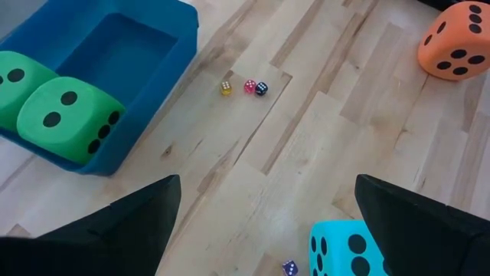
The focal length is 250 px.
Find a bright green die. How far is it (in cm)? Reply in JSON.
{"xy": [70, 113], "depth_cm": 25.3}
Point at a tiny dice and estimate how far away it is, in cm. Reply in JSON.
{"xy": [249, 87], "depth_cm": 36.3}
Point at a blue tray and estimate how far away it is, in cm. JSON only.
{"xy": [118, 43], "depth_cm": 38.5}
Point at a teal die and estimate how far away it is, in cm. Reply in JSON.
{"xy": [346, 255], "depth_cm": 22.1}
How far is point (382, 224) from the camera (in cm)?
8.9
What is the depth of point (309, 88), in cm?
37.6
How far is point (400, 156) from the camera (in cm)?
34.5
